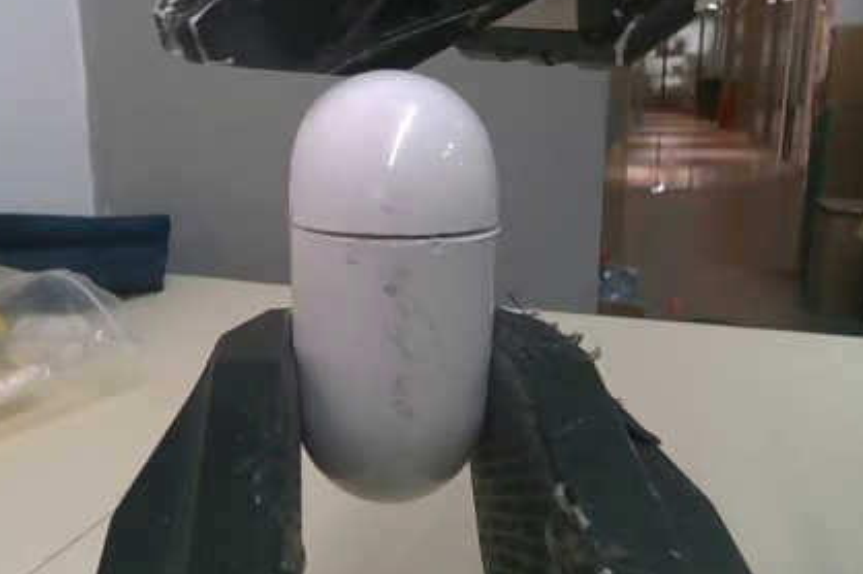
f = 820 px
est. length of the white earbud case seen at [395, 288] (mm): 44
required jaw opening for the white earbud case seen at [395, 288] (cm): 2
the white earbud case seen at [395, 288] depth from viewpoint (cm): 8
